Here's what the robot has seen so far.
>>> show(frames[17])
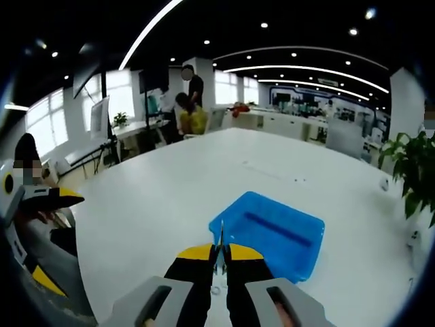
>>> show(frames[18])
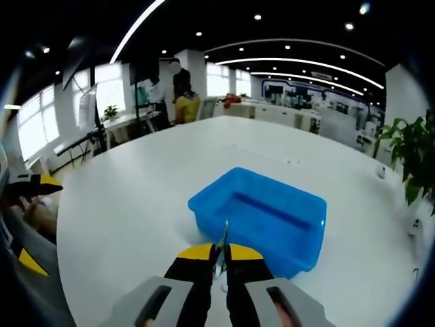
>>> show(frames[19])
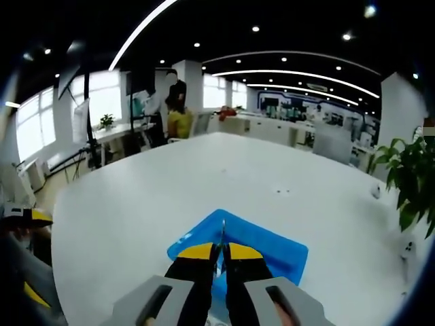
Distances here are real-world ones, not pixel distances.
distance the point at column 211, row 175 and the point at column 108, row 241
0.36 m
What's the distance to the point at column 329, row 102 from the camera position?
3.54 m
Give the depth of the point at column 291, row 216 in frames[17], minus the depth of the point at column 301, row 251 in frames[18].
0.07 m
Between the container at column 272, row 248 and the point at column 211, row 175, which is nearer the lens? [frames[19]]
The container at column 272, row 248
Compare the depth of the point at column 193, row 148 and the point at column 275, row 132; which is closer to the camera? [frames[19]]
The point at column 193, row 148
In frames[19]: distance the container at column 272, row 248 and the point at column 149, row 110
2.50 m
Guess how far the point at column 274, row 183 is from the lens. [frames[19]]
0.43 m
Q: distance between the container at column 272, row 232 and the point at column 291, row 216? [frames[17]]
0.05 m
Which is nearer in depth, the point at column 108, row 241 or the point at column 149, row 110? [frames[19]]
The point at column 108, row 241
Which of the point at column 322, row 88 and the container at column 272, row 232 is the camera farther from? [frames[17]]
The point at column 322, row 88
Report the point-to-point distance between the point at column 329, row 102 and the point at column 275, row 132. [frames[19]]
3.71 m
